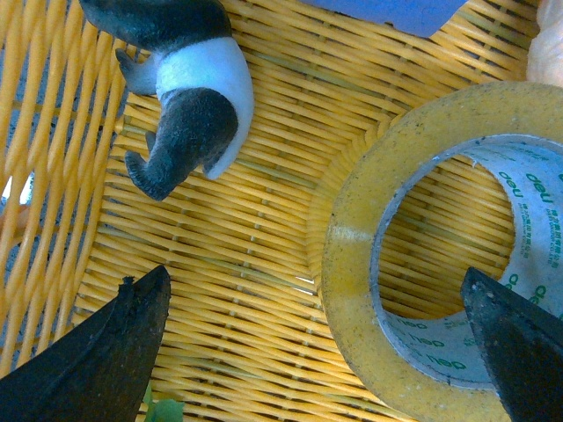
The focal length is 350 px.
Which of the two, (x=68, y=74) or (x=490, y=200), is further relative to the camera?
(x=490, y=200)

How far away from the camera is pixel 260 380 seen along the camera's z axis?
0.521ft

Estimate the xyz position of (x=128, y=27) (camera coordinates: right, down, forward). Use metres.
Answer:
(-0.046, -0.057, 0.105)

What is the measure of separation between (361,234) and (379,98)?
0.246 ft

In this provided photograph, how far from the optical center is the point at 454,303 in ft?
0.524

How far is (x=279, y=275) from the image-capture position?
15.5 centimetres

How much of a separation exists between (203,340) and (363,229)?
9.4cm

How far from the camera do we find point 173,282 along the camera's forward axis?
150mm

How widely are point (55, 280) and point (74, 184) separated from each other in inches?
1.52

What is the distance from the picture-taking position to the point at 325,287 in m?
0.103

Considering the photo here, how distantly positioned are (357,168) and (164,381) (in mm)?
126

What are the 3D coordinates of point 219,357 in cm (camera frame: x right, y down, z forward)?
(-2.7, 6.3, 15.6)

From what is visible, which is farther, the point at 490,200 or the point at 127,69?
the point at 490,200

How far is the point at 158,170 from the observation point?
0.103m

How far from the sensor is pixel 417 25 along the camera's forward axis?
0.134m

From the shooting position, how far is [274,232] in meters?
0.154

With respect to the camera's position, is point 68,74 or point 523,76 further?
point 523,76

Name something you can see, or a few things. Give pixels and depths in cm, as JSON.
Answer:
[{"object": "tape", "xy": [347, 265], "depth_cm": 10.3}]
